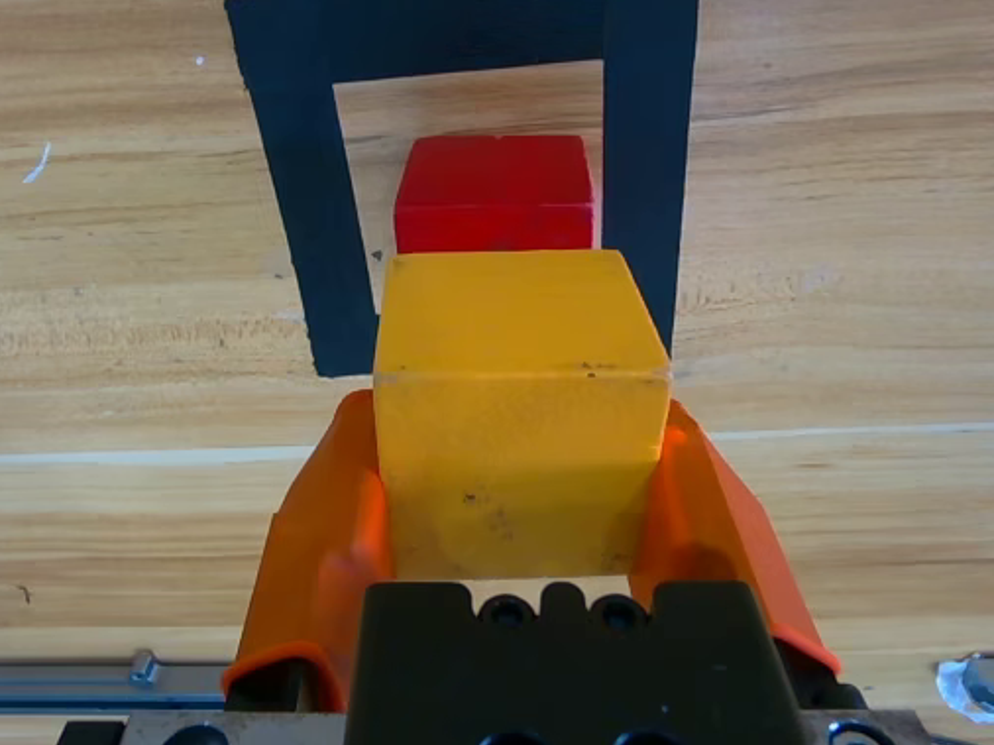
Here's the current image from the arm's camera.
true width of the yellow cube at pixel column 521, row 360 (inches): 1.7
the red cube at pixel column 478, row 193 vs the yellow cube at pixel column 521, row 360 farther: red cube
